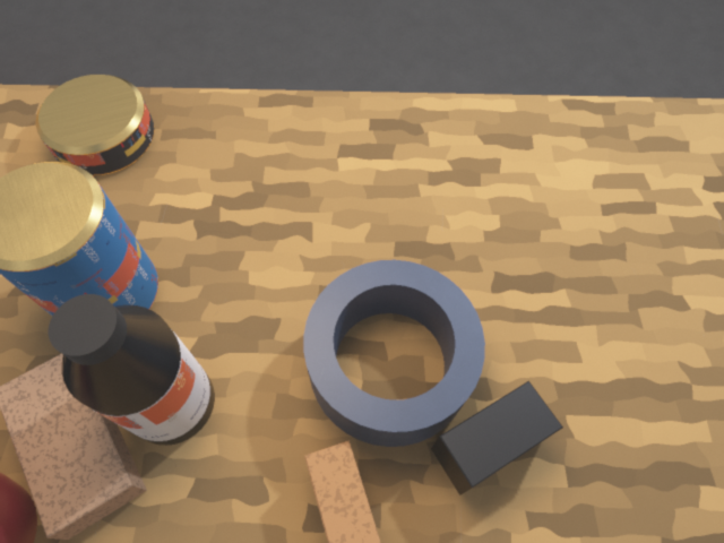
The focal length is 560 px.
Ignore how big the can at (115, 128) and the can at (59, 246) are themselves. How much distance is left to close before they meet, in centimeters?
7.0
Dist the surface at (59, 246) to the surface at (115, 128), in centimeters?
17.0
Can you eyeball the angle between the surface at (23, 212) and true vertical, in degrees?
90
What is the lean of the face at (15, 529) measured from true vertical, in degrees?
6
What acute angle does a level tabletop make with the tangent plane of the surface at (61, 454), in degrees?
0
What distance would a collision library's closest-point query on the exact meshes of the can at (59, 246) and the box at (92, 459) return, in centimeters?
1.6
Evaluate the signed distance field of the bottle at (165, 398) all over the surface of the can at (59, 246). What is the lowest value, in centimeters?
3.5
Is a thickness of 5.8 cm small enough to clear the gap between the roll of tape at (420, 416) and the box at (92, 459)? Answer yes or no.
Yes
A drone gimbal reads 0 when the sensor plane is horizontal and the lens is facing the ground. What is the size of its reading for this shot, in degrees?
27
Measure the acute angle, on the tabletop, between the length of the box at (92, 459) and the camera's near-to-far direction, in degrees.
35
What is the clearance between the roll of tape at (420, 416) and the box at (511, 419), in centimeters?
0.6
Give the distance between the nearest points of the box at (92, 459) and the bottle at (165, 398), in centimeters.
0.8
